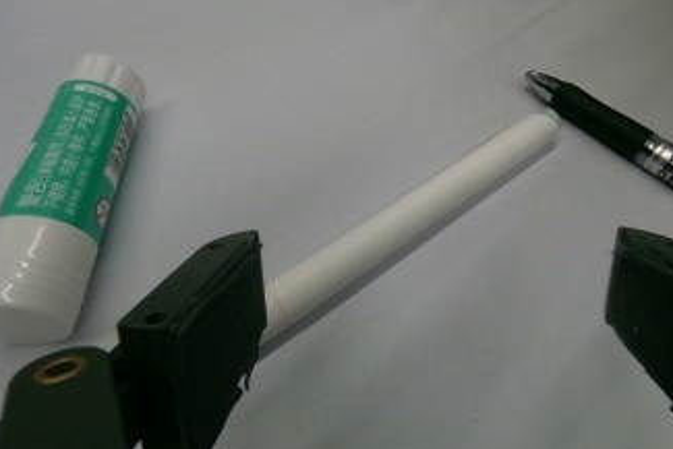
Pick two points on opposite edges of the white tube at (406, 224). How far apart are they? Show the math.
Real size ≈ 1.3 cm
Endpoints: (392, 203), (415, 237)
Apparent size = √((415 − 392)² + (237 − 203)²) = 41 px
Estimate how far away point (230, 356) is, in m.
0.078
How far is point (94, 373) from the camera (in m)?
0.060
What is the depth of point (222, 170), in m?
0.160
